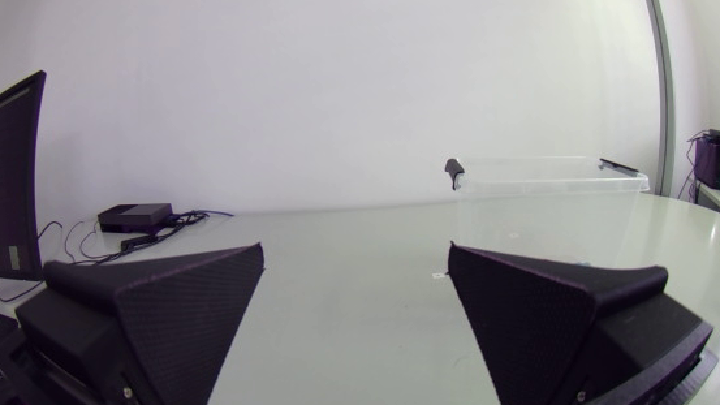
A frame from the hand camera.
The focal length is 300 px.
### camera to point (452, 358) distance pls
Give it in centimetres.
28.2 centimetres

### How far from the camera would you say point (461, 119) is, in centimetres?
76.7 centimetres

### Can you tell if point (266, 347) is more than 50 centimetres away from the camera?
no

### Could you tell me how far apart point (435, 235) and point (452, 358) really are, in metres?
0.354 metres

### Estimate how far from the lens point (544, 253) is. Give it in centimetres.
31.6 centimetres

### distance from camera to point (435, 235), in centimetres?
61.6 centimetres

